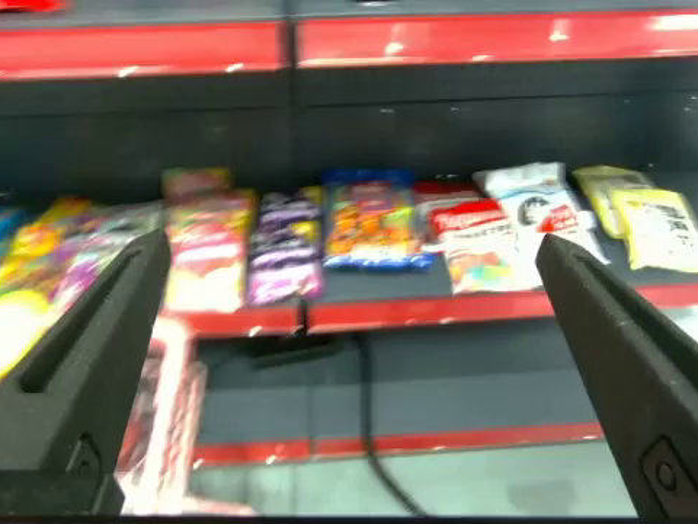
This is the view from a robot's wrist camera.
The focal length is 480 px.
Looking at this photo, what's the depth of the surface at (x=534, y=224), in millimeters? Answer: It's roughly 777 mm from the lens.
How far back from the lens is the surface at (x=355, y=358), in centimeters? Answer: Depth: 109.0 cm.
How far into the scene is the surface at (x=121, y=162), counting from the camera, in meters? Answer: That's 0.814 m.
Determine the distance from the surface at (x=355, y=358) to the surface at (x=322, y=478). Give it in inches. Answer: About 10.5 in apart.
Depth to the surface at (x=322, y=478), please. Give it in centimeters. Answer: It's roughly 100.5 cm from the lens.
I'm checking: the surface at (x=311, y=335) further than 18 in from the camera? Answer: Yep.
